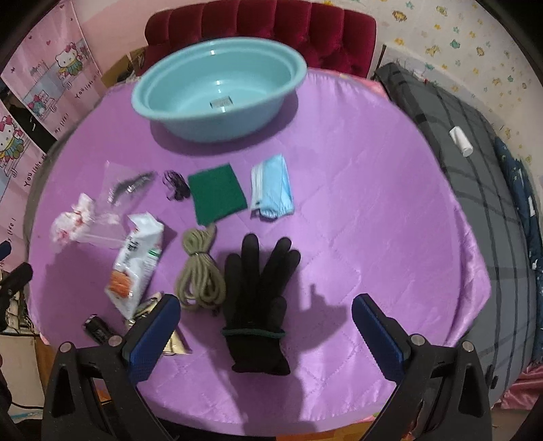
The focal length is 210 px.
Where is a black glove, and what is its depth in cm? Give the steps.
Position in the image: (256, 291)
Edges: (224, 301), (286, 306)
Size in pixels = √((286 - 224)² + (306 - 301)²) = 62 px
True size ≈ 6.1 cm
Distance = focal length · true size / size in pixels = 210 · 6.1 / 62 = 20.7 cm
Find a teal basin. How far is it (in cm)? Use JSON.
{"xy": [217, 87], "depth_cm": 33.2}
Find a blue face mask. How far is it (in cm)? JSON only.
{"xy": [274, 187], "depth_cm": 22.9}
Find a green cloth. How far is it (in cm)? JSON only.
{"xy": [217, 193], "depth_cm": 25.3}
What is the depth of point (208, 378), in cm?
19.7
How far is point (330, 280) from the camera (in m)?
0.23
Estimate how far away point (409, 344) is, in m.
0.06
